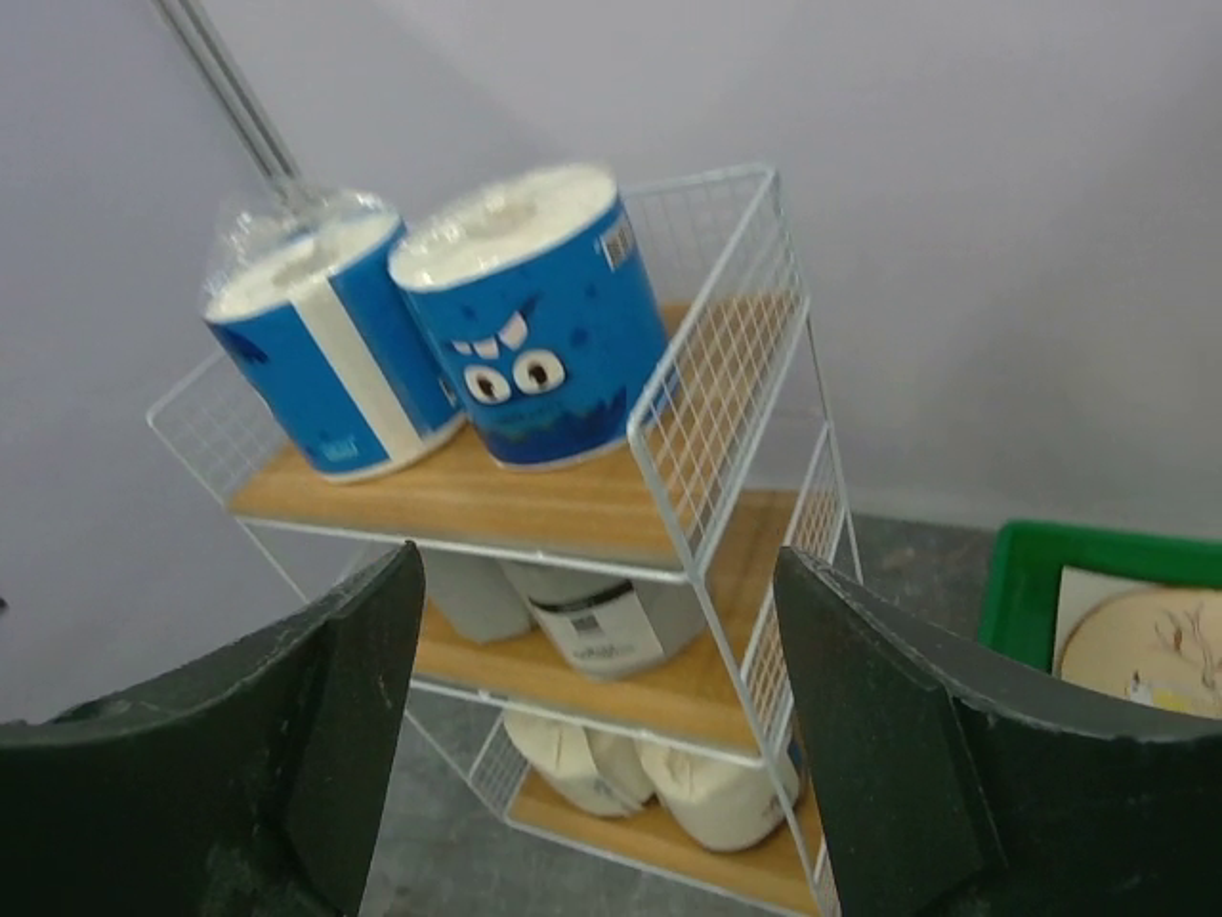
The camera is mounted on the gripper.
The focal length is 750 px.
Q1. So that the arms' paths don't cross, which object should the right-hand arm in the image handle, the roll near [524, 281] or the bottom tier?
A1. The bottom tier.

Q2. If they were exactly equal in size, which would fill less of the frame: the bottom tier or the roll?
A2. The bottom tier.

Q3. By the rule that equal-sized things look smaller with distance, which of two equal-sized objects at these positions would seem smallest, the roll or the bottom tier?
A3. The bottom tier.

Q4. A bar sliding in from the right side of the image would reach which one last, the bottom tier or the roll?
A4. The roll.

